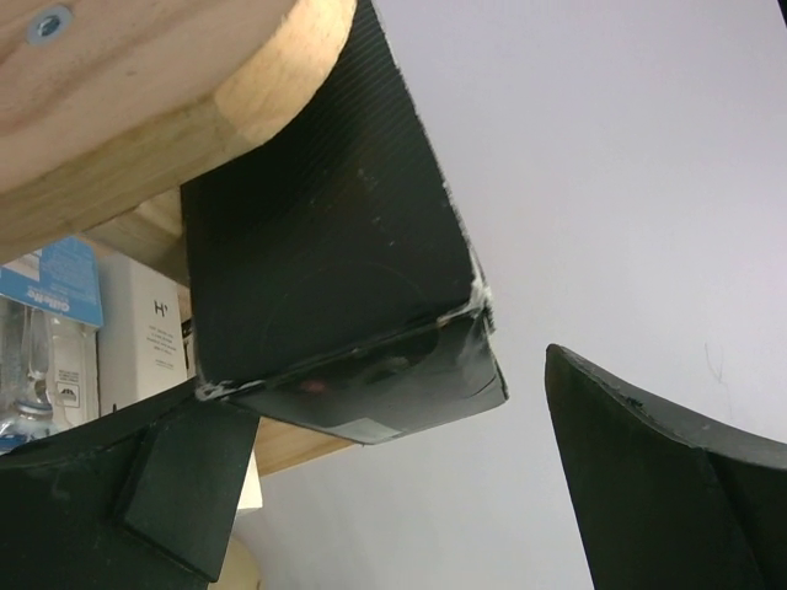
farther from the fingertips — the metal screw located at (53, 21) or the white box located at (140, 341)? The white box.
Tell me whether the black box located at (342, 322) has to head closer to the camera or farther from the camera to reach the white box located at (140, 341). Farther.
In this photo, is the gripper on the left or the right side of the black box located at (342, 322)? Right.
In the wrist camera image, which vertical direction is the metal screw from the black box located at (342, 322)? Reply with down or up. Up.
